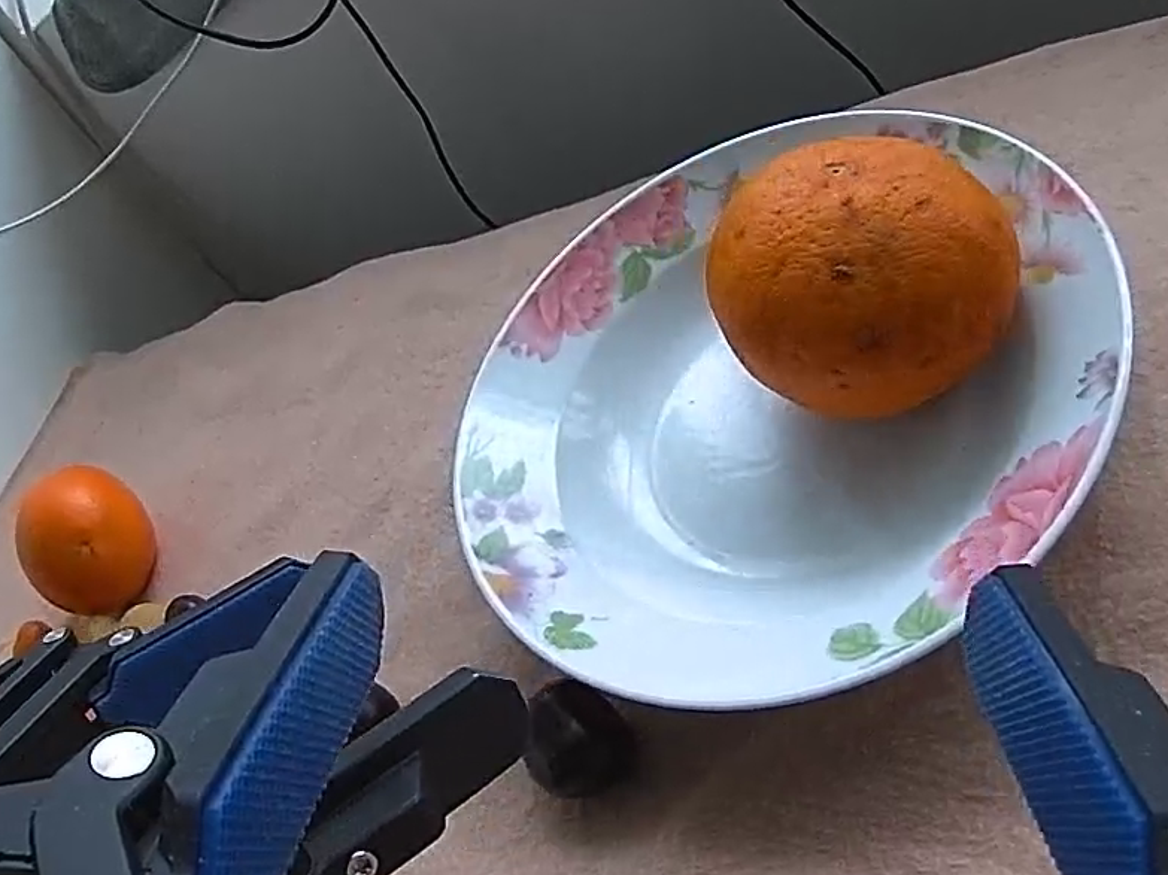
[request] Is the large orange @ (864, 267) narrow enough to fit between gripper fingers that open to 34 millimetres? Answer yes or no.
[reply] No
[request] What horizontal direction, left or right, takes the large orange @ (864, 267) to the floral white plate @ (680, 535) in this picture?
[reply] left
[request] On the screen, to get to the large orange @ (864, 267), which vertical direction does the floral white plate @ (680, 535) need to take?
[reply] up
